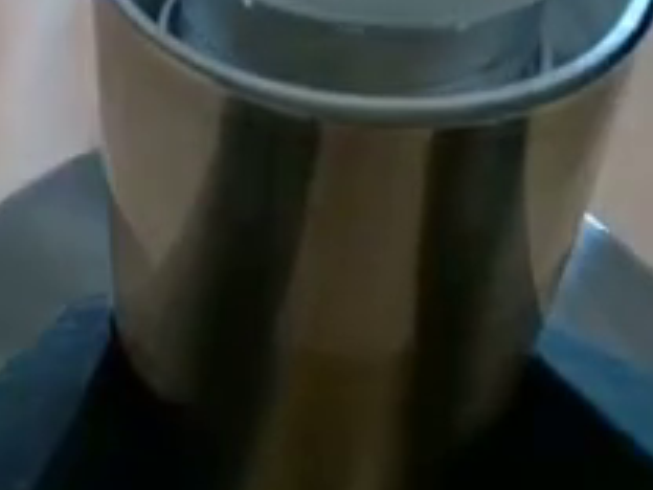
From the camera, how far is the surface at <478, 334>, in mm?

78

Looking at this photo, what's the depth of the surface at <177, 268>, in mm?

75

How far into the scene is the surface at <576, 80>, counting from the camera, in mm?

64

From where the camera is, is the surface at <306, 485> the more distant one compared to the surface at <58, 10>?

Nope

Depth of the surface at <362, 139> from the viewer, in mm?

61

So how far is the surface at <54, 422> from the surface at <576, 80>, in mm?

44

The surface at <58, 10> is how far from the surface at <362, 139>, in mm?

139

